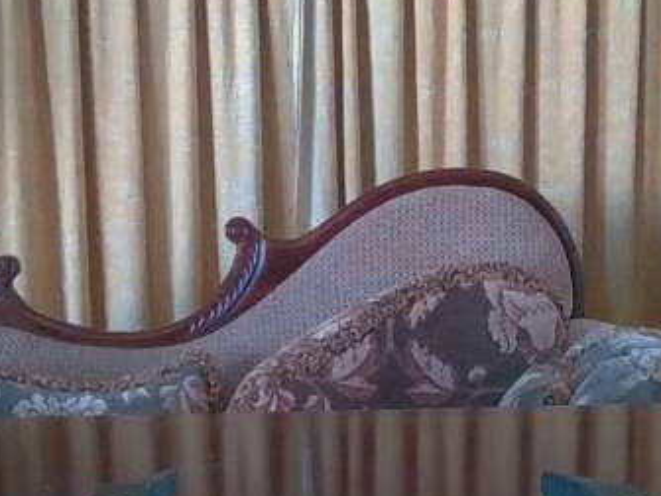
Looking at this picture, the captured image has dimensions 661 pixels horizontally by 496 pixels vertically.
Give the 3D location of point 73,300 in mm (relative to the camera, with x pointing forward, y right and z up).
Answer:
(2331, -781, -160)

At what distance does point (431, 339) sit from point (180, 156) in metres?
1.117

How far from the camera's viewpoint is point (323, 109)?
2.346 meters

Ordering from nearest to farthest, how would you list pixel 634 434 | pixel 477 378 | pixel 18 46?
pixel 634 434 → pixel 477 378 → pixel 18 46

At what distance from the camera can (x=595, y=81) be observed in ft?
7.945

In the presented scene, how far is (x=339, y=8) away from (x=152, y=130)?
66.7cm

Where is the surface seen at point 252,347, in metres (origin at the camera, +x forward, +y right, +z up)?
(1.768, -0.179, -0.231)

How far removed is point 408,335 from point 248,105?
103.8cm

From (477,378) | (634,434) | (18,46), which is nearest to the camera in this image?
(634,434)

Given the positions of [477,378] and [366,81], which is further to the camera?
[366,81]

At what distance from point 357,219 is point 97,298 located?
0.960m

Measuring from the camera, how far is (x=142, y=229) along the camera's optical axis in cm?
232.5

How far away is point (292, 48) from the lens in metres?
2.334

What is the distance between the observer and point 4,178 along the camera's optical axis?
2.318 meters

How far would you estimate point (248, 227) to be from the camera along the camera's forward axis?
1.838 metres

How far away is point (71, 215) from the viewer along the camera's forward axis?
2.326 metres

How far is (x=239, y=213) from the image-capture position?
2.310 meters

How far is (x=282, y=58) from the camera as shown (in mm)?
2337

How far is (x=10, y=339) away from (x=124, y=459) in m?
1.363

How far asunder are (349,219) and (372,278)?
0.171 metres

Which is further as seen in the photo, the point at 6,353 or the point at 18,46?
the point at 18,46

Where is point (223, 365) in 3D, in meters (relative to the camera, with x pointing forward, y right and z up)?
(1.704, -0.239, -0.262)

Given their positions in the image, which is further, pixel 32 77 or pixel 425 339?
pixel 32 77
